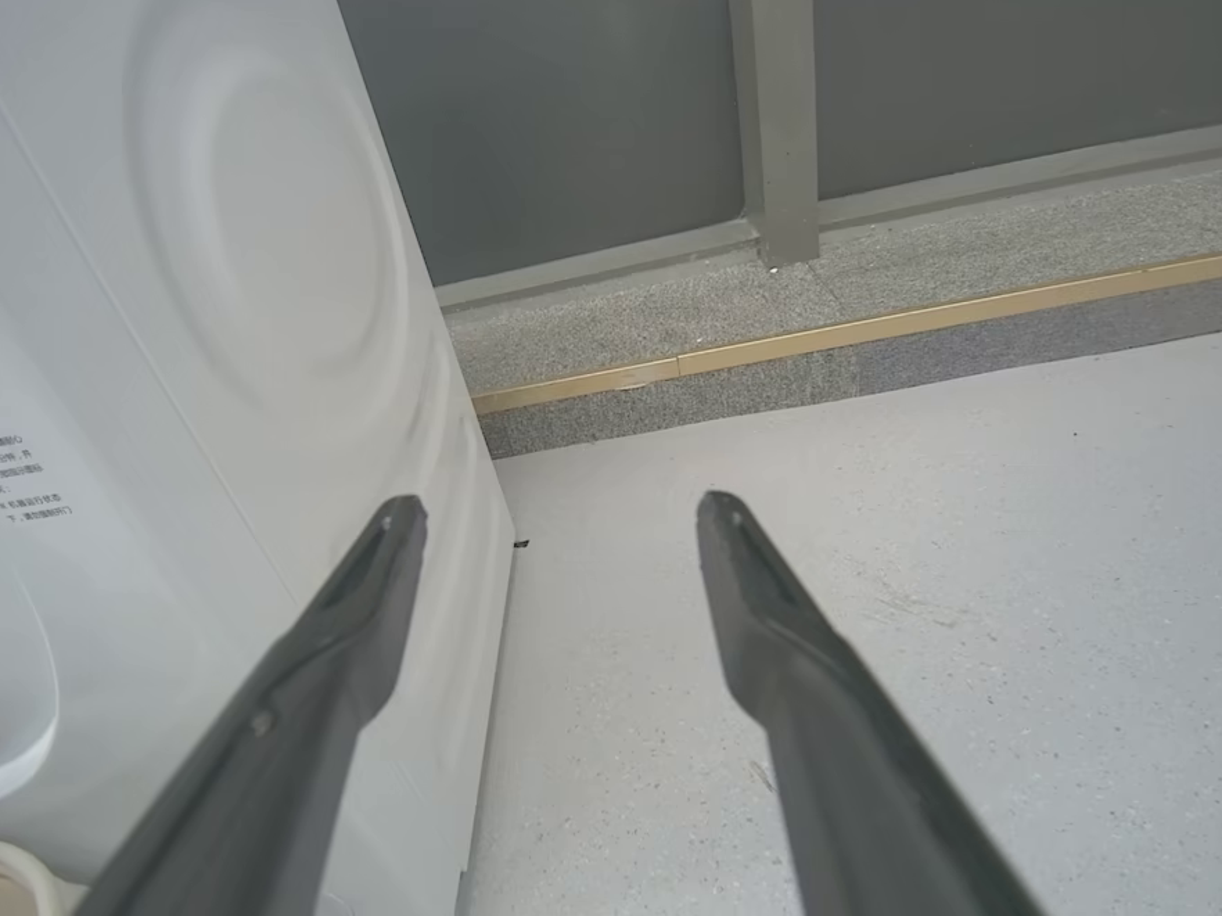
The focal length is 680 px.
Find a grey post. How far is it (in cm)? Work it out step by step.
Position in the image: (771, 214)
Opposite edges: (738, 92), (814, 90)
Apparent size = sqrt((814 - 738)^2 + (92 - 90)^2) = 76 px
Actual size ≈ 10.1 cm
Depth = focal length * actual size / apparent size = 680 * 10.1 / 76 = 90.4 cm
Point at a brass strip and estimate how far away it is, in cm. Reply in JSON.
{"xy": [1073, 287], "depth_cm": 86.4}
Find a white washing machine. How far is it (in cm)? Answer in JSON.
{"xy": [69, 377], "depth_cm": 24.9}
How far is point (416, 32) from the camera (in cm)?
95.7
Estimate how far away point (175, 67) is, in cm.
32.8
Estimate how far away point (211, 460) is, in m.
0.318
